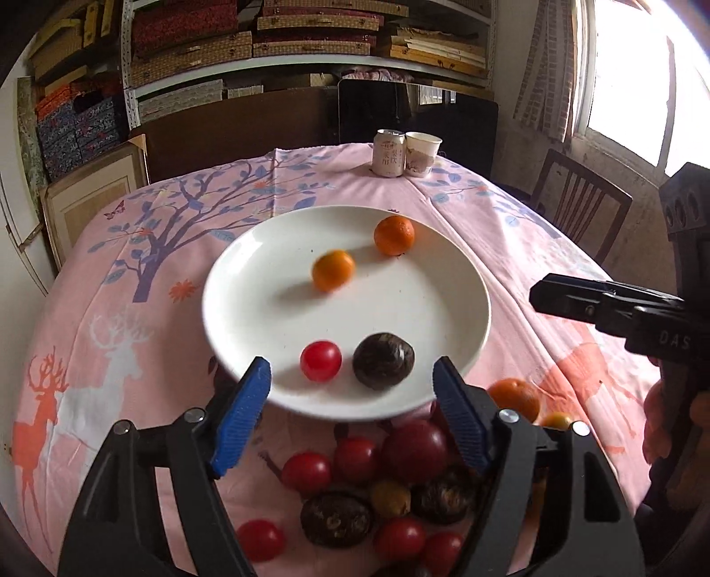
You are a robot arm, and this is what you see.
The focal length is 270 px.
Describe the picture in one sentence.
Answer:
A gripper with blue pads reaches over a table with a pink printed cloth, where a white plate holds four small round items and more fruit-like items lie in front of it.
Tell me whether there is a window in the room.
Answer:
Yes, there is.
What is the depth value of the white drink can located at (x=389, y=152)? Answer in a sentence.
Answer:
Its depth is about 465 millimetres.
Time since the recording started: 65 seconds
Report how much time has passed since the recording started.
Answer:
65 seconds
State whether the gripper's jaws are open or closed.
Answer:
Open
